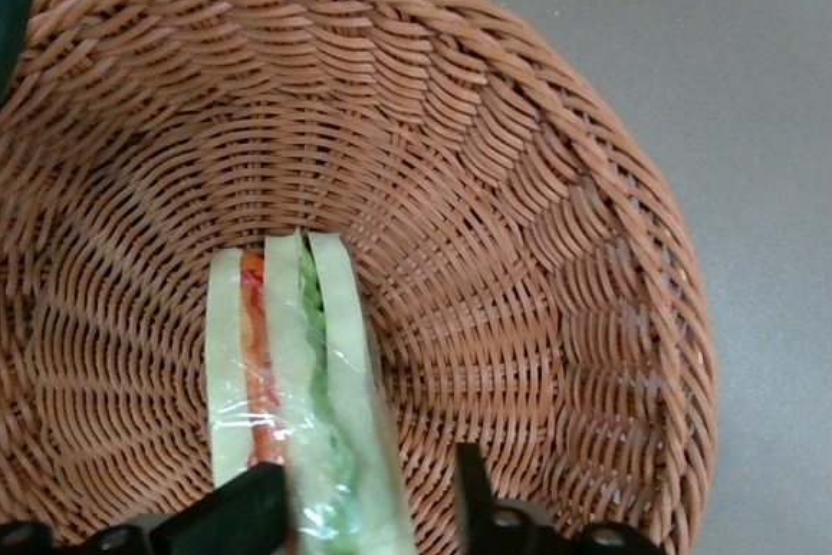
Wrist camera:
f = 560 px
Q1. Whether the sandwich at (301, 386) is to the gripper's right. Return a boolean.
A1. False

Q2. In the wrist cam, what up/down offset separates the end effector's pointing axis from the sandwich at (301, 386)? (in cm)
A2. Up 2.6 centimetres.

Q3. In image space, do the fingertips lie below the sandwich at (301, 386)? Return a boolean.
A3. True.

